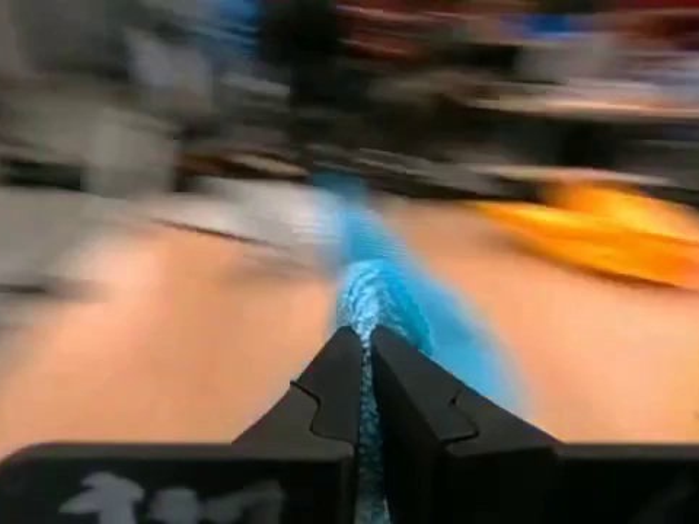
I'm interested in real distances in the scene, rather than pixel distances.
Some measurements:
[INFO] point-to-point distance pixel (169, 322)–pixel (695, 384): 15.3 inches
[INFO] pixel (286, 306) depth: 15.9 inches
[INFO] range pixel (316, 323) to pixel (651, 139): 101.3 inches
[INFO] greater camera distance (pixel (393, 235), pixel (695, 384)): Pixel (393, 235)
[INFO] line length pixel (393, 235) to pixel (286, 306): 7.6 inches
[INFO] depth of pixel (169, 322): 14.6 inches
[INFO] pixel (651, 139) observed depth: 93.8 inches
